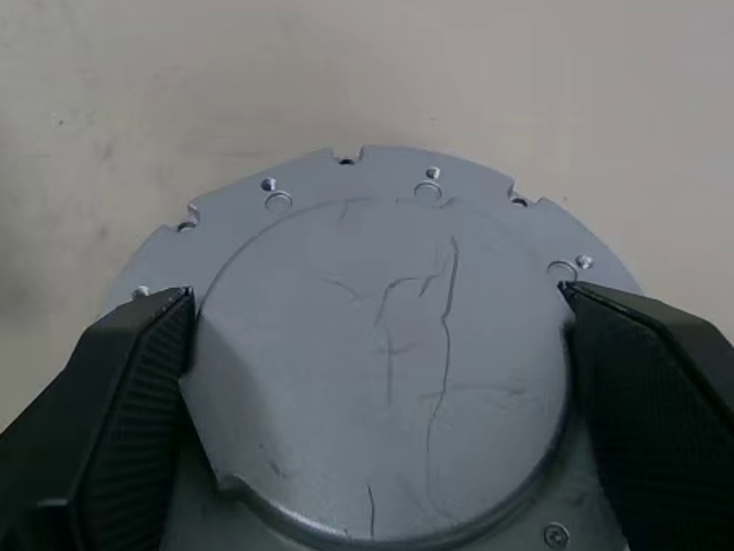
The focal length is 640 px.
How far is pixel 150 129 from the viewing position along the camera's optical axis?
0.162 m

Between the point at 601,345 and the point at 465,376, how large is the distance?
1.8 cm

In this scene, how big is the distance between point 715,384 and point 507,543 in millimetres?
31

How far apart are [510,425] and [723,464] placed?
26 millimetres

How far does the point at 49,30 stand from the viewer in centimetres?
18.0

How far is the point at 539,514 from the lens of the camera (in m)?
0.085

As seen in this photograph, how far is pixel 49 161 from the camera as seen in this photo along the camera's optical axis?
0.154m

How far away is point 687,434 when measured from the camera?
0.071 m

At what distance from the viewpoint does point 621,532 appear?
0.281ft

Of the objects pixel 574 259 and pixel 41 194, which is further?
pixel 41 194

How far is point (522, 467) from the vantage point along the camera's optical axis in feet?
0.278

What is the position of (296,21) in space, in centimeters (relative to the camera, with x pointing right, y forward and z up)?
(-2.1, 18.7, 7.5)

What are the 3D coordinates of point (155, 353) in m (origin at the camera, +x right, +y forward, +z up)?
(-0.026, 0.078, -0.010)

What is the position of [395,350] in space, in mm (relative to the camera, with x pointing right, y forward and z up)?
(4, 91, -10)

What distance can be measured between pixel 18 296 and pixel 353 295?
0.082m

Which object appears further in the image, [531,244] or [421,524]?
[531,244]

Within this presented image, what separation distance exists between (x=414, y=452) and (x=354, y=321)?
0.020 meters

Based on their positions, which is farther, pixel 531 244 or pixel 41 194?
pixel 41 194

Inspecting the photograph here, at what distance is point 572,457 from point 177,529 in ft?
0.172

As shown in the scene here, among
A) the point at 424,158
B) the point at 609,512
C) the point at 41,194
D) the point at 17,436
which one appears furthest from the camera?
the point at 41,194

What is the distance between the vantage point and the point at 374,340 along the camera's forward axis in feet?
0.302

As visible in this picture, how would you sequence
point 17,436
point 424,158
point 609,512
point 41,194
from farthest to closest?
point 41,194, point 424,158, point 609,512, point 17,436

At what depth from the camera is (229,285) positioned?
0.097m
